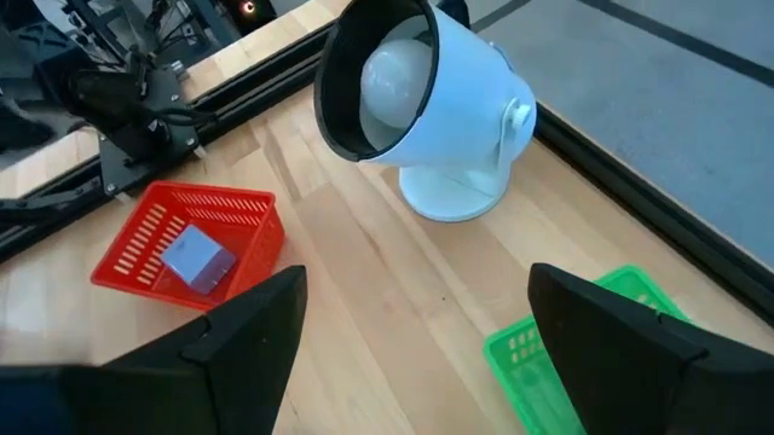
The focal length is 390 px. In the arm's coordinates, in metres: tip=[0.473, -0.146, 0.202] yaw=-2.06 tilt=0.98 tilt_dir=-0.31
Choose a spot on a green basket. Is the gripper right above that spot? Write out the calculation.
Green basket: pixel (539, 383)
Spot straight below the gripper: (474, 401)
Offset right in the image ≈ 0.047 m
Offset up in the image ≈ 0.009 m
Image right, in the arm's axes = (cos(yaw), sin(yaw)) = (cos(-2.06), sin(-2.06)) = (-0.470, -0.883)
Image up, in the arm's axes = (-sin(yaw), cos(yaw)) = (0.883, -0.470)
Move = offset right × image right + offset up × image up = 0.047 × (-0.470, -0.883) + 0.009 × (0.883, -0.470) = (-0.014, -0.046) m
New position = tip + move = (0.473, -0.146) + (-0.014, -0.046) = (0.459, -0.192) m
Distance to move = √((-0.014)² + (-0.046)²) = 0.048 m
Lined up (within 0.02 m)? 0.048 ≥ 0.02, so no
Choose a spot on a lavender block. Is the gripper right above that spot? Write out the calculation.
Lavender block: pixel (194, 261)
Spot straight below the gripper: (474, 401)
Offset right in the image ≈ -0.243 m
Offset up in the image ≈ 0.122 m
Image right, in the arm's axes = (cos(yaw), sin(yaw)) = (cos(-2.06), sin(-2.06)) = (-0.470, -0.883)
Image up, in the arm's axes = (-sin(yaw), cos(yaw)) = (0.883, -0.470)
Move = offset right × image right + offset up × image up = -0.243 × (-0.470, -0.883) + 0.122 × (0.883, -0.470) = (0.222, 0.157) m
New position = tip + move = (0.473, -0.146) + (0.222, 0.157) = (0.695, 0.011) m
Distance to move = √(0.222² + 0.157²) = 0.272 m
Lined up (within 0.02 m)? 0.272 ≥ 0.02, so no
